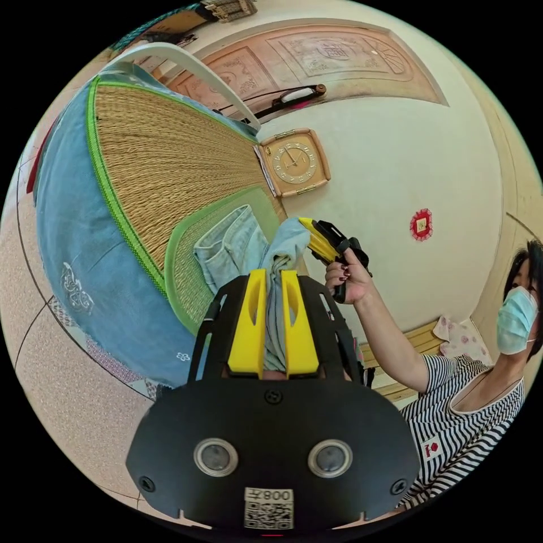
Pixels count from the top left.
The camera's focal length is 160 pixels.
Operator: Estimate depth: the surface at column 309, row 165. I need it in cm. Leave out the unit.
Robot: 93
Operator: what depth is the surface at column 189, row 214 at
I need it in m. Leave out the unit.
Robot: 0.25
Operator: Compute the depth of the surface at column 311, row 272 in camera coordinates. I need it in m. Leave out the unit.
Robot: 1.38
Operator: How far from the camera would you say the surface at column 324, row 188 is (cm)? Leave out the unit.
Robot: 104
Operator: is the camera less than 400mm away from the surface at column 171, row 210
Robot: yes
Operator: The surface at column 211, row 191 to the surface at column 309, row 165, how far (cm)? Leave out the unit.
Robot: 91
